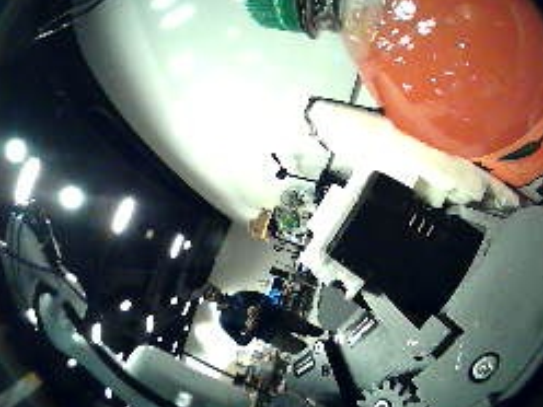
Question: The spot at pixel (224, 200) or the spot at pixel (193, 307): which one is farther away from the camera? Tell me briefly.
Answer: The spot at pixel (193, 307), it's more distant.

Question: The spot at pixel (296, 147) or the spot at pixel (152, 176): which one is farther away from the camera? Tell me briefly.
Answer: The spot at pixel (152, 176), it's more distant.

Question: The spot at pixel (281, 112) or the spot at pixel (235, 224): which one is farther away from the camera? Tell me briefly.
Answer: The spot at pixel (235, 224), it's more distant.

